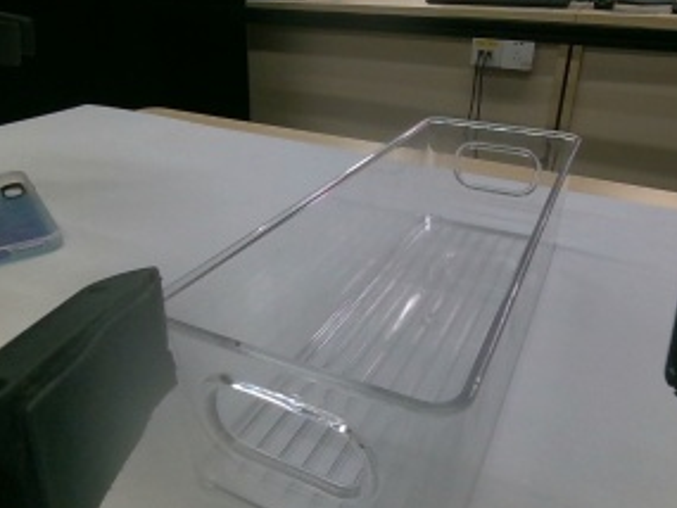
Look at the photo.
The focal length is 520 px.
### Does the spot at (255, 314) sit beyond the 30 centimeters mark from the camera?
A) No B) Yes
A)

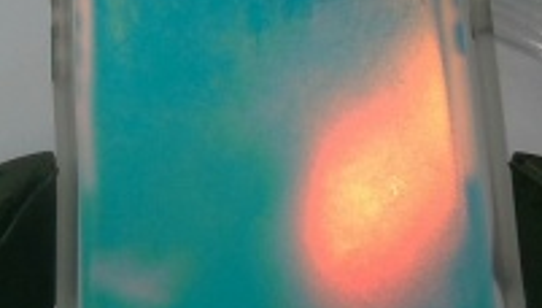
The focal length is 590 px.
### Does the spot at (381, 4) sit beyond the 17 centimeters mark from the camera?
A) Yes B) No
B)

